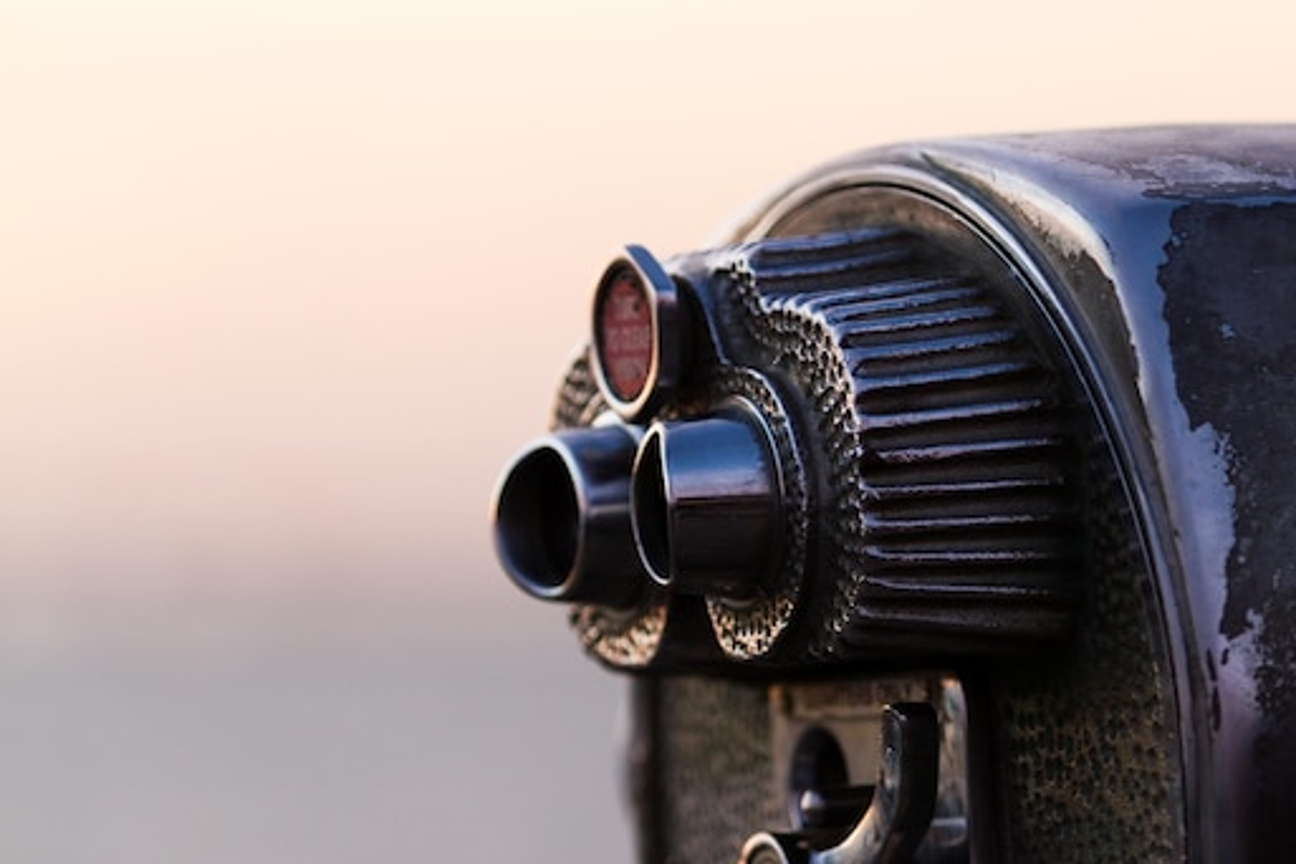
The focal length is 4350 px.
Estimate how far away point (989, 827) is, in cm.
99.7
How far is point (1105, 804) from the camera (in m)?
0.958
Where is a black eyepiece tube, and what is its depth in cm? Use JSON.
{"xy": [708, 504], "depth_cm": 98.6}
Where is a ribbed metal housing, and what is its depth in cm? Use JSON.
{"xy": [918, 445], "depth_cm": 97.0}
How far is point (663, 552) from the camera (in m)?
1.005
